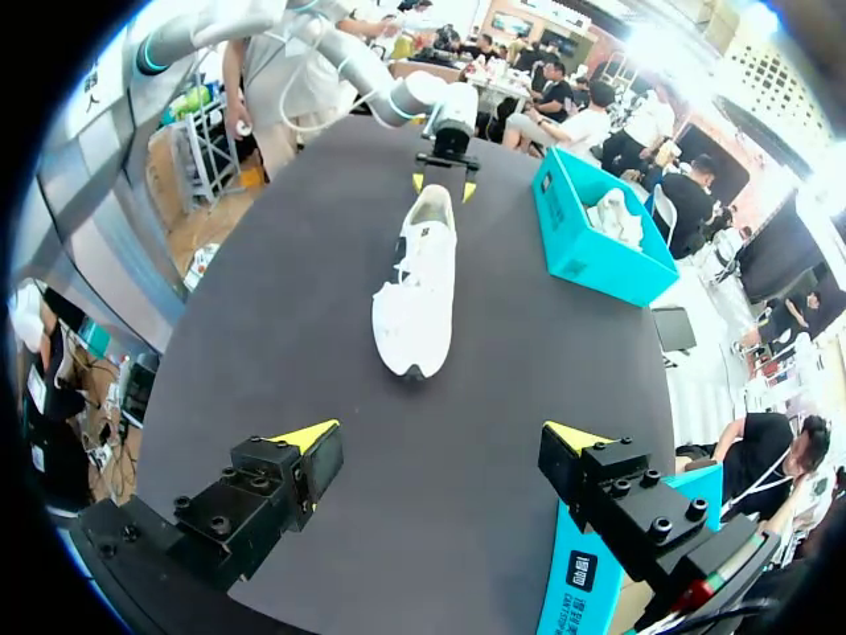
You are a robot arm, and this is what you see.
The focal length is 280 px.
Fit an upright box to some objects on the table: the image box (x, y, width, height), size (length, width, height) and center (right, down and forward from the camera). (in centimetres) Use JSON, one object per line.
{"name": "white sneaker", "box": [371, 185, 86, 195], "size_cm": [27.3, 9.8, 10.8], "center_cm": [-0.8, -5.3, 38.2]}

